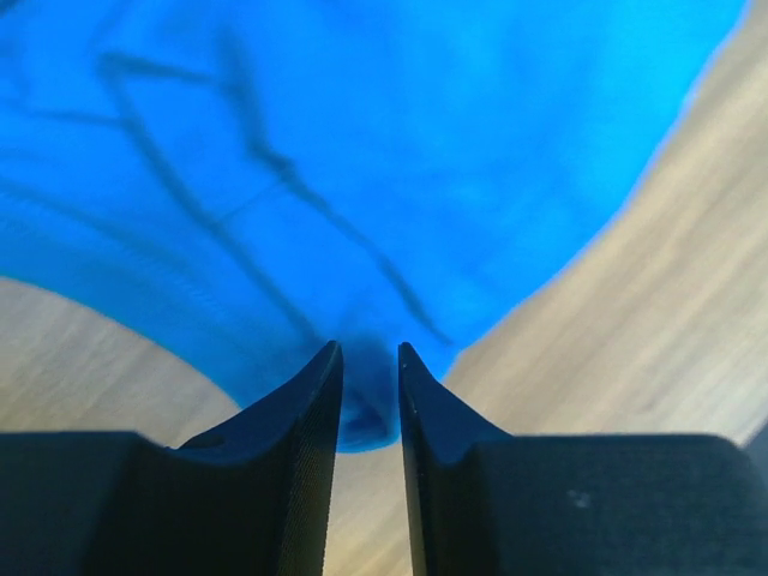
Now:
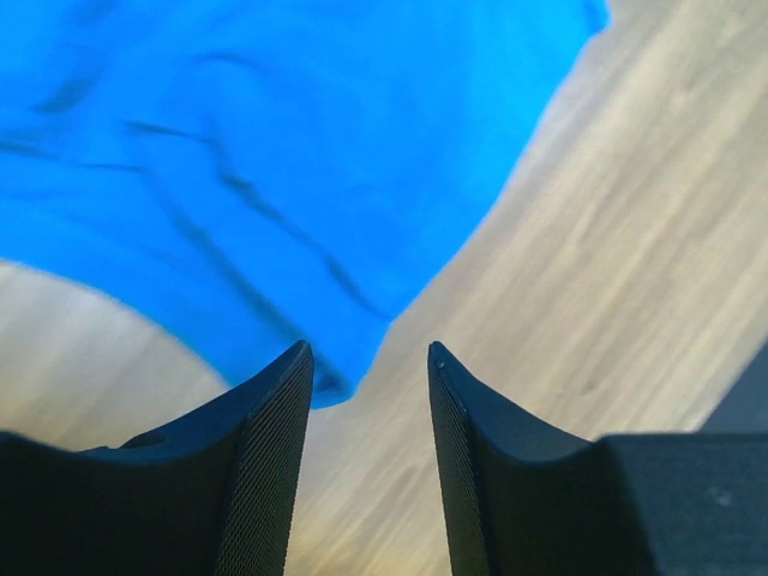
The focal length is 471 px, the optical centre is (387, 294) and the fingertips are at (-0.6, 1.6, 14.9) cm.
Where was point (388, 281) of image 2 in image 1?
[463, 299]
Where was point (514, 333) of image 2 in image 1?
[585, 348]
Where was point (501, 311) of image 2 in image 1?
[577, 325]
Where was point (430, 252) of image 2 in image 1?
[526, 269]
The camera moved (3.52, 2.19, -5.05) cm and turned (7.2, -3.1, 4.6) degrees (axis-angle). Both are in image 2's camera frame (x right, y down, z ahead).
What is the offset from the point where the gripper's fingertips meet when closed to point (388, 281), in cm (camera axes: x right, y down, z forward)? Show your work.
Match in image 1: (463, 299)
Lens distortion: small
With the camera's turn undone = (463, 299) rotated by (-7.2, 3.1, -4.6) degrees = (493, 352)
Disparity in x = 493 - 388 = 105 px
Pixels from centre = 493 - 387 = 106 px
Depth = (focal length * move right - pixels from centre * move ahead) / disparity = (471 * 3.52 - 106 * (-5.05)) / 105 = (1657.92 - (-535.3)) / 105 = 2193.22 / 105 = 20.9 cm
Right of the camera = (x - centre x) * depth / focal length = (388 - 387) * 20.9 / 471 = 0.0 cm
Down from the camera = (y - centre y) * depth / focal length = (281 - 294) * 20.9 / 471 = -0.6 cm
From the fingertips = (right, down, depth) - fingertips = (0.0, -0.6, 20.9) - (-0.6, 1.6, 14.9) = (0.6, -2.2, 6.0) cm
Is that point where the fingertips would close? no
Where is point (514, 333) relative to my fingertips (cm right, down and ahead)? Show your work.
Match in image 1: (585, 348)
Lens distortion: small
With the camera's turn undone = (585, 348) rotated by (-7.2, 3.1, -4.6) degrees = (627, 393)
Disparity in x = 627 - 514 = 113 px
Pixels from centre = 627 - 387 = 240 px
Depth = (focal length * move right - pixels from centre * move ahead) / disparity = (471 * 3.52 - 240 * (-5.05)) / 113 = (1657.92 - (-1212)) / 113 = 2869.92 / 113 = 25.4 cm
Right of the camera = (x - centre x) * depth / focal length = (514 - 387) * 25.4 / 471 = 6.8 cm
Down from the camera = (y - centre y) * depth / focal length = (333 - 294) * 25.4 / 471 = 2.1 cm
From the fingertips = (right, down, depth) - fingertips = (6.8, 2.1, 25.4) - (-0.6, 1.6, 14.9) = (7.4, 0.5, 10.5) cm
Is that point where the fingertips would close? no
